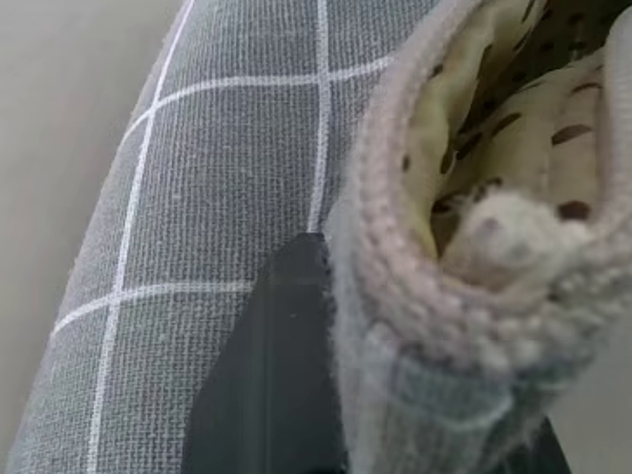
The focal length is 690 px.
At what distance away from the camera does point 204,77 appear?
0.119 m

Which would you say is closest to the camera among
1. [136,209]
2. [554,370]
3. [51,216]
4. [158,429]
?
[554,370]

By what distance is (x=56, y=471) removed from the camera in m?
0.093

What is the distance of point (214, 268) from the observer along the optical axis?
98mm

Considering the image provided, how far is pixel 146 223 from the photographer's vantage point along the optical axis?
0.105 m

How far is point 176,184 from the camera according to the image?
0.352 ft

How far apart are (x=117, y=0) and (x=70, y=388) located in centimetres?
15.7

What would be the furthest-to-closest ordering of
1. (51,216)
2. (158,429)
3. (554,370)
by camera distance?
(51,216)
(158,429)
(554,370)

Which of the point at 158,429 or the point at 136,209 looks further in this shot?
the point at 136,209

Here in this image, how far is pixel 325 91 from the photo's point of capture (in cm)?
11.3

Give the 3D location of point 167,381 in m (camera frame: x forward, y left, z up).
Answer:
(0.090, 0.020, -0.019)

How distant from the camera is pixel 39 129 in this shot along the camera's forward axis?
0.579 ft

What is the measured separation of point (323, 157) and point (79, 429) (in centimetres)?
5.3

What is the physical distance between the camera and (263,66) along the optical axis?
11.7 cm

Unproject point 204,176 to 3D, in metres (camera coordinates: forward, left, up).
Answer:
(0.107, 0.018, 0.009)

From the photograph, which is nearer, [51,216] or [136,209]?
[136,209]

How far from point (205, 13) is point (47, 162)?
64 millimetres

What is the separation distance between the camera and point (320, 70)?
4.53 inches

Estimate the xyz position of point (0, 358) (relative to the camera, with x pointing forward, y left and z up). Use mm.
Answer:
(134, 62, -24)

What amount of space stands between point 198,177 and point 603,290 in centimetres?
6.5

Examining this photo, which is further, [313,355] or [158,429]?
[158,429]

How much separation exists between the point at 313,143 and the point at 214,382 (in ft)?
0.170

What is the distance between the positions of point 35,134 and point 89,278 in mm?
81
